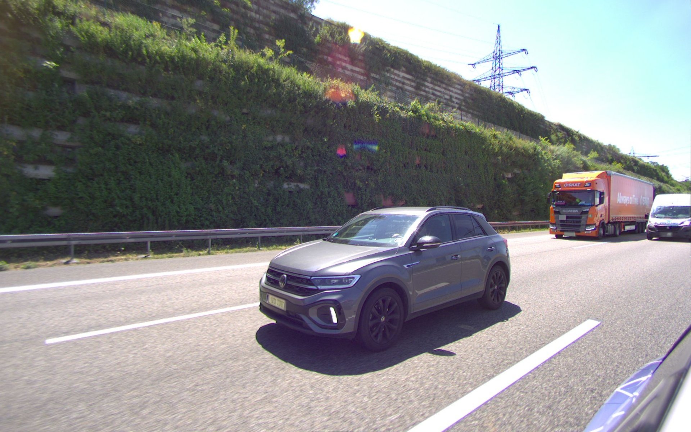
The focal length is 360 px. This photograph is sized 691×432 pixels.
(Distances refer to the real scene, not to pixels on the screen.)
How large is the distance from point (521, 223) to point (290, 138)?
20.1m

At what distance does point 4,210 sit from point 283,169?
10.4 meters

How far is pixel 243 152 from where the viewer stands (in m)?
16.9

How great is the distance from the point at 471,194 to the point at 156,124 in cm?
2414

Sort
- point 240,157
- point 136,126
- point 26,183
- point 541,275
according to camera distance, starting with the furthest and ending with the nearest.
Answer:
point 240,157
point 136,126
point 26,183
point 541,275

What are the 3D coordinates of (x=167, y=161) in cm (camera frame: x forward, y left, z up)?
(1441, 699, 197)

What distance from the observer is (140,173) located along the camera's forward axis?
1392 cm

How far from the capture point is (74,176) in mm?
12557

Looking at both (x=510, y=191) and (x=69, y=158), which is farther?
(x=510, y=191)

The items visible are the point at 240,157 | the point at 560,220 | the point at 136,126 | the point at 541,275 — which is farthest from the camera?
the point at 560,220

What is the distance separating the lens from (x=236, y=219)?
16.4 meters

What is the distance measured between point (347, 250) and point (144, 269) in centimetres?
657

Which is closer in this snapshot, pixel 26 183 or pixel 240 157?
pixel 26 183

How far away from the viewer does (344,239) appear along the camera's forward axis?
5.26 metres

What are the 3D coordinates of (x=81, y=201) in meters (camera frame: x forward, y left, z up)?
(12.60, 9.14, 0.35)

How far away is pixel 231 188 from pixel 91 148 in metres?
5.22

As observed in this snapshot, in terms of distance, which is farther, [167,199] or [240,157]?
[240,157]

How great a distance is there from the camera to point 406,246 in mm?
4324

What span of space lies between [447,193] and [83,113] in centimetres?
2285

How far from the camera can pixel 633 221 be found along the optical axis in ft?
87.4

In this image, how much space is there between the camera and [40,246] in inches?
439

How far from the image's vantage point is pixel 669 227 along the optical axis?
2017 cm

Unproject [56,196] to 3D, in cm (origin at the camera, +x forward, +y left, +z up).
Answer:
(1231, 979, 50)
